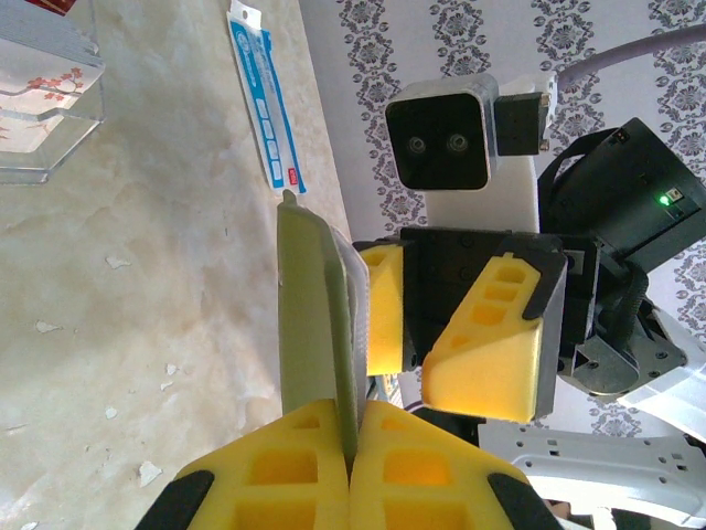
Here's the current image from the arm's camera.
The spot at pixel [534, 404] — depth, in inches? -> Roughly 5.1 inches.
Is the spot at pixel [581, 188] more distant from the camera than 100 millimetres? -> Yes.
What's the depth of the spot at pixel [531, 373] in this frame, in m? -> It's about 0.127 metres away.
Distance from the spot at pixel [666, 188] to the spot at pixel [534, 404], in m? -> approx 0.145 metres
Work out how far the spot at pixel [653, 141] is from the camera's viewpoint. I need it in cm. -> Estimated at 20.3 centimetres.
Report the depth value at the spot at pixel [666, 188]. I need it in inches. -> It's about 8.1 inches away.
